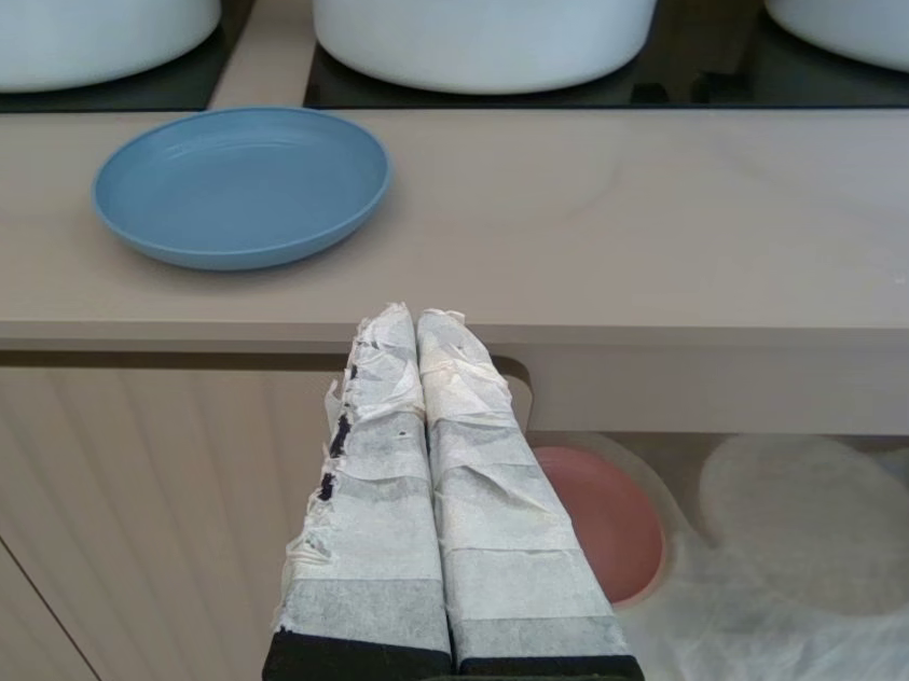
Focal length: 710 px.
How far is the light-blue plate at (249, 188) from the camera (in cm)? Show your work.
Physical size ≈ 19.8 cm
Edge pixels: (91, 204), (393, 175)
Apparent size = √((393 − 91)² + (204 − 175)²) = 303 px
Distance from the camera = focal length × physical size / apparent size = 710 × 19.8 / 303 = 46.4 cm
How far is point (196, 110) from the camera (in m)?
0.591
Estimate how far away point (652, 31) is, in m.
0.690
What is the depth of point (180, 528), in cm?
54.0
